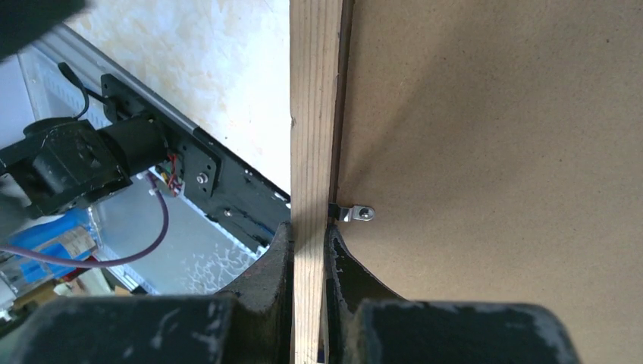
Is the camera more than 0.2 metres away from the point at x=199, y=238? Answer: yes
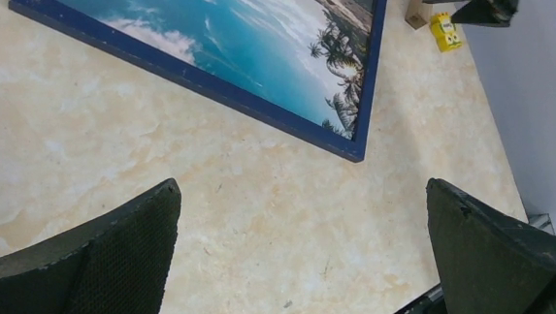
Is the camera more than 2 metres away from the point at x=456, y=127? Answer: no
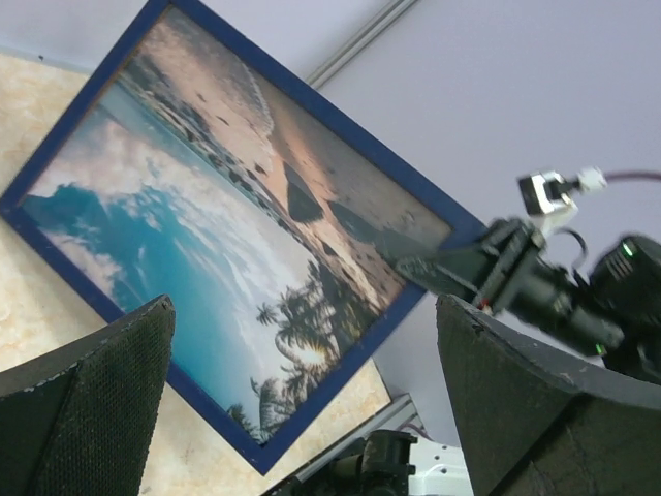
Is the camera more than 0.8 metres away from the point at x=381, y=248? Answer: no
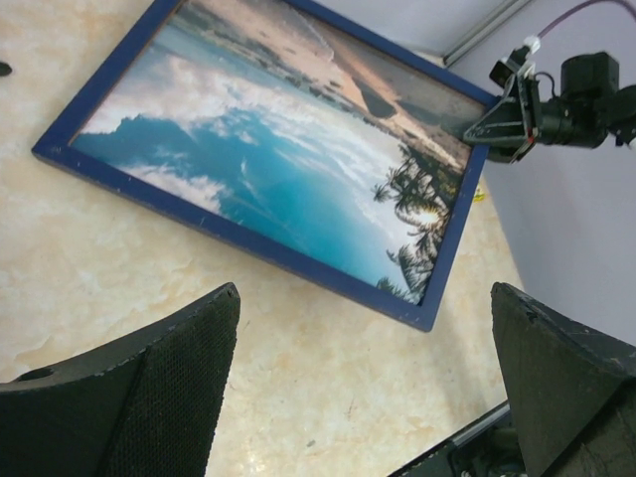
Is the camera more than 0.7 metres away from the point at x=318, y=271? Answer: no
